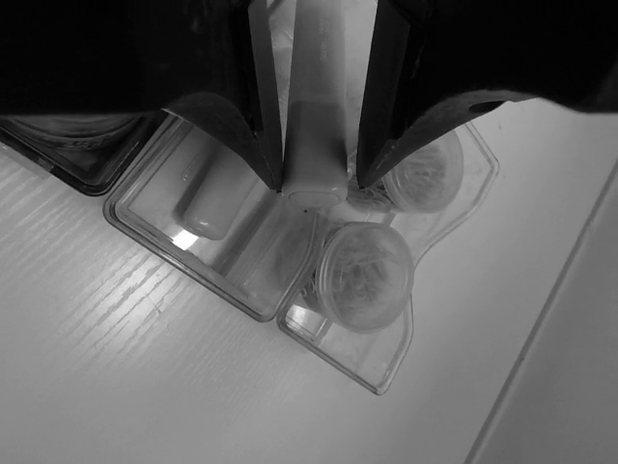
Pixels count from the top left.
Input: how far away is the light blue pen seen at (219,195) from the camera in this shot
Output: About 0.195 m.
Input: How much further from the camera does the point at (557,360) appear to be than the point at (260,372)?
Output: About 0.146 m.
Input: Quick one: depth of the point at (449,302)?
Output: About 0.322 m.
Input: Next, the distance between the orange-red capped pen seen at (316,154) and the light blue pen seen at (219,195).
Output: About 0.076 m.
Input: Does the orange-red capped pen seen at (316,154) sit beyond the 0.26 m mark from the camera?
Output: No.
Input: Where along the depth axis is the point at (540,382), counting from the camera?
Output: About 0.376 m.
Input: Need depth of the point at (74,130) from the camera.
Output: About 0.122 m.
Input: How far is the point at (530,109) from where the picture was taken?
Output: About 0.366 m.
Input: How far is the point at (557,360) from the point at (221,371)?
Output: About 0.345 m.
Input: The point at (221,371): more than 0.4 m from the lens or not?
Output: No.
